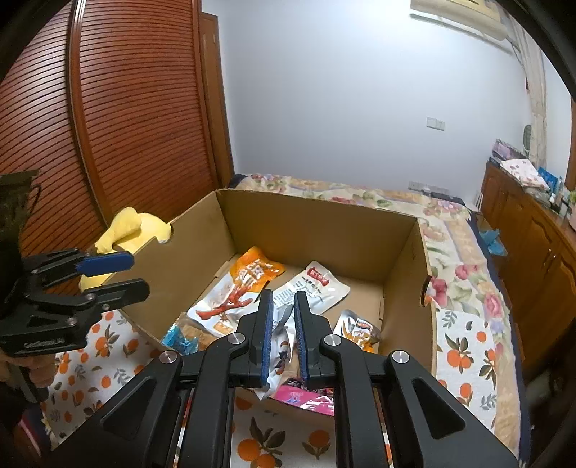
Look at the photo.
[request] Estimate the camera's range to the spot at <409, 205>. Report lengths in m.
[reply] 1.06
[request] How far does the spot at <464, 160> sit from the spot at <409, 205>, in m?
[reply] 1.09
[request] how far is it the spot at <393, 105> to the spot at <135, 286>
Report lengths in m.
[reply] 1.97
